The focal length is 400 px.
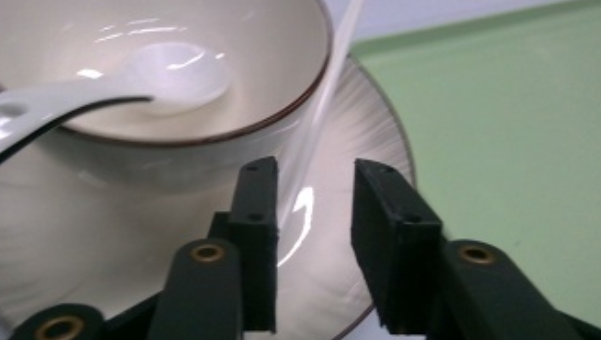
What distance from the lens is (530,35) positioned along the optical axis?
31.8 centimetres

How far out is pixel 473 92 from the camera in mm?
264

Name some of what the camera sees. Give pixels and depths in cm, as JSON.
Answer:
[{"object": "plate", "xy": [68, 241], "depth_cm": 14.2}]

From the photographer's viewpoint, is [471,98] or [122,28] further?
[471,98]

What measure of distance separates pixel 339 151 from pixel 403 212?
12.0 cm

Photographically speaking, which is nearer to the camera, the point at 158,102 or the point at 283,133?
the point at 283,133

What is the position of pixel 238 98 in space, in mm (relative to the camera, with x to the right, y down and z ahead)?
(-28, -32, 179)

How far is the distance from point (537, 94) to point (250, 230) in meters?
0.275

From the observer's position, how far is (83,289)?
0.135 m

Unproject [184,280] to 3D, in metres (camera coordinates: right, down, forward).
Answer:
(-0.019, 0.018, 0.063)

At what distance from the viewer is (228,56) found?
0.178m

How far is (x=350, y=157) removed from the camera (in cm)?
19.6

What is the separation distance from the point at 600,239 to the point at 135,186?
243 millimetres

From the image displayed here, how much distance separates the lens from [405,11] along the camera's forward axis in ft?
0.965

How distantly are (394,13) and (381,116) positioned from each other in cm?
13.1

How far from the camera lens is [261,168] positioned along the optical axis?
11.0cm

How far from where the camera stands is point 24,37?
5.02 inches

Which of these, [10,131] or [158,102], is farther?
[158,102]
